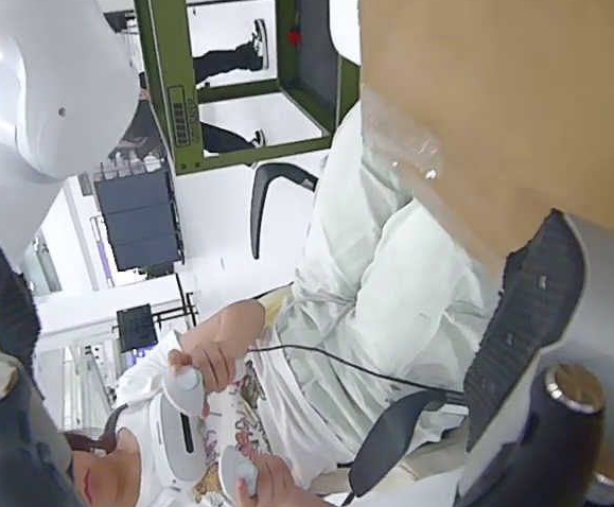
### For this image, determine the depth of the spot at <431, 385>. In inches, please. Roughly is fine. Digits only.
27

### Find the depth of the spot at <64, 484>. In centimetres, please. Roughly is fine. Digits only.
7

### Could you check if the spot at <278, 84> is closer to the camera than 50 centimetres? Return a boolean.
False

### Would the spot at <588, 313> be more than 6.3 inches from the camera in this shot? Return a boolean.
False

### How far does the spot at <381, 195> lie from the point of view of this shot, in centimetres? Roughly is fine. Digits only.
73

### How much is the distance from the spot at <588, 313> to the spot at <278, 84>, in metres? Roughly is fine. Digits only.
1.18

